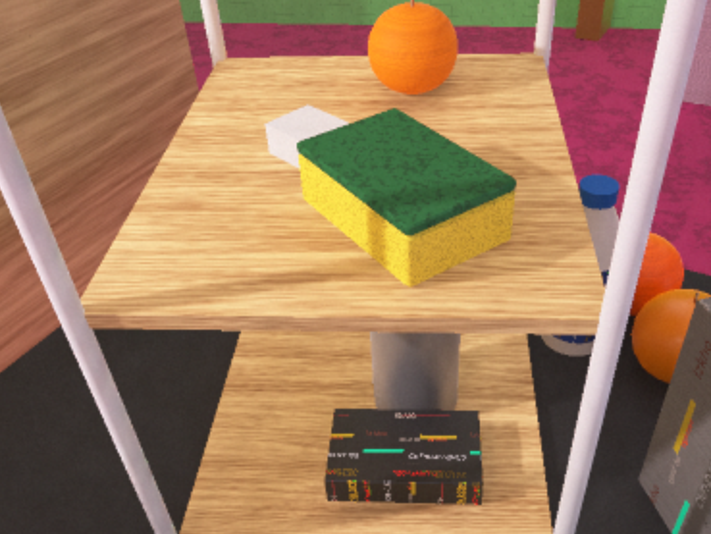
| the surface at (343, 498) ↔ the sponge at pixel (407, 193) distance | 256 millimetres |
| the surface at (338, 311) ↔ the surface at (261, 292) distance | 43 millimetres |
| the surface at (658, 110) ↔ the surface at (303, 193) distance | 214 millimetres |
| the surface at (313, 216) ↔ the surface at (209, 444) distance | 243 millimetres |
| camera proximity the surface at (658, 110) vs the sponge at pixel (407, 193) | the surface at (658, 110) |
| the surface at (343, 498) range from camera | 512 millimetres |
